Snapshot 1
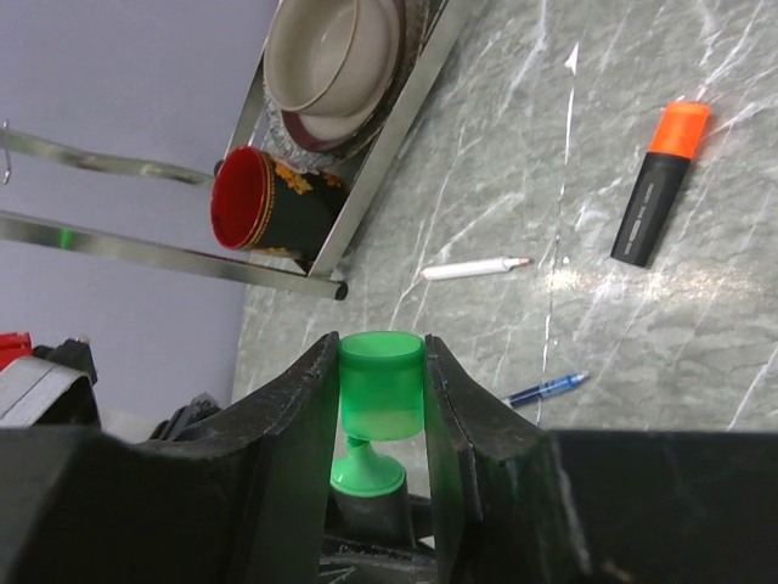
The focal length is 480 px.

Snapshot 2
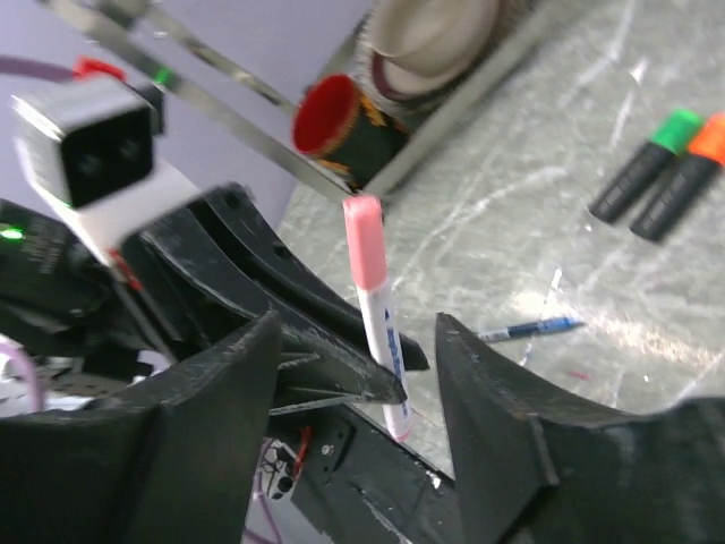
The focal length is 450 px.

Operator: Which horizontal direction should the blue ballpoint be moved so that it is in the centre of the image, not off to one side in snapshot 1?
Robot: left
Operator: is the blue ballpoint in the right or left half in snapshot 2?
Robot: right
